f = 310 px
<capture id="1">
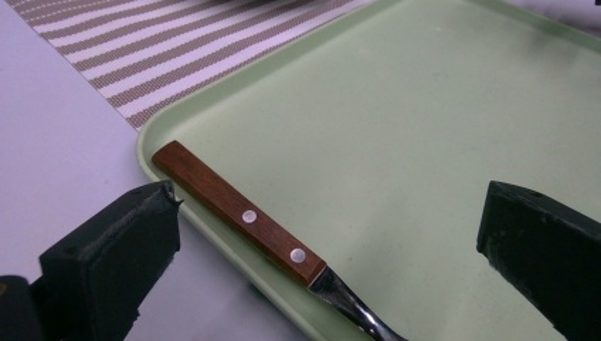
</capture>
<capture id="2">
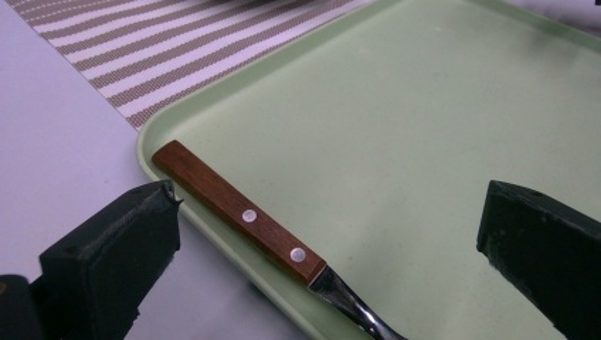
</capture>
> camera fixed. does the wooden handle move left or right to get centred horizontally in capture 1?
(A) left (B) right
(B) right
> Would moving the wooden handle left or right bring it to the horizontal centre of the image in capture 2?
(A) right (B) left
(A) right
